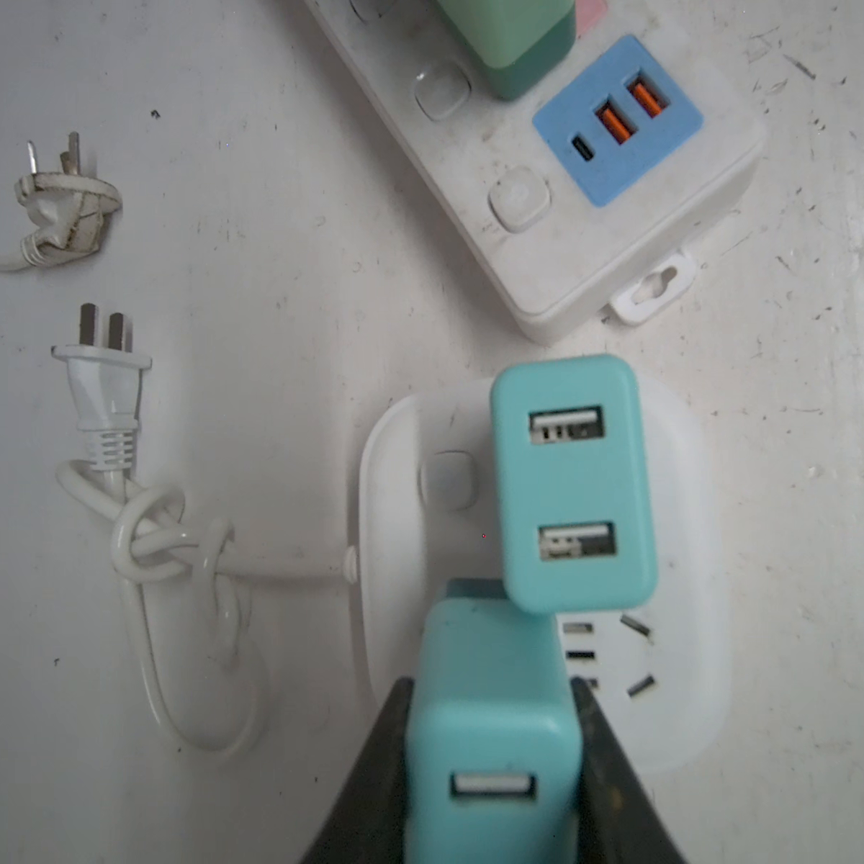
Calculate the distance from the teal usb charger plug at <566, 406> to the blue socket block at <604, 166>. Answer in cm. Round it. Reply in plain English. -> As the crow flies, the teal usb charger plug at <566, 406> to the blue socket block at <604, 166> is 8 centimeters.
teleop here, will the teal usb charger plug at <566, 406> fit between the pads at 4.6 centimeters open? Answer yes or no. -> Yes.
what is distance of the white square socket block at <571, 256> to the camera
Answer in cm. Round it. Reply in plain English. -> The camera is separated from the white square socket block at <571, 256> by 13 centimeters.
